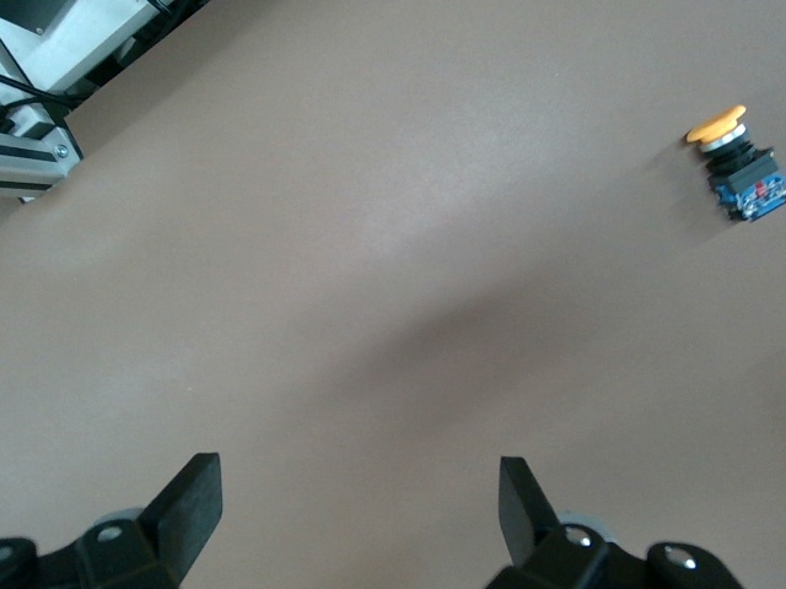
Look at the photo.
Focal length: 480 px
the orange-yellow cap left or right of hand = right
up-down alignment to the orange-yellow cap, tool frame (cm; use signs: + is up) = +16
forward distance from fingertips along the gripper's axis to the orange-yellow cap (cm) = 19
